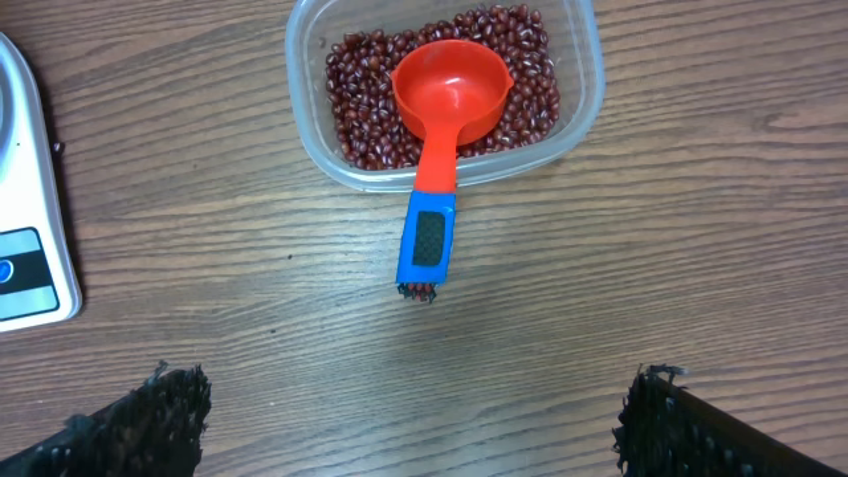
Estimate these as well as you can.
(1) Before I do anything, I need to know how wide the blue handle is. Give it in m.
Solution: ~0.022 meters
(2) Length of the blue handle, in m?
Solution: ~0.043 meters
(3) Please tell me whether the orange-red scoop or the bowl is farther from the camera.
Solution: the orange-red scoop
